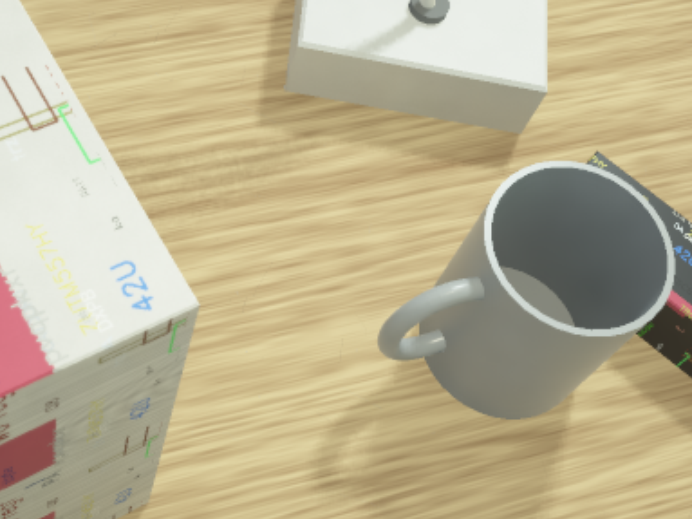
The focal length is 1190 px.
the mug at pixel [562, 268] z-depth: 0.57 metres
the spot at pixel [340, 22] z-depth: 0.59 metres
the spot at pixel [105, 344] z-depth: 0.31 metres
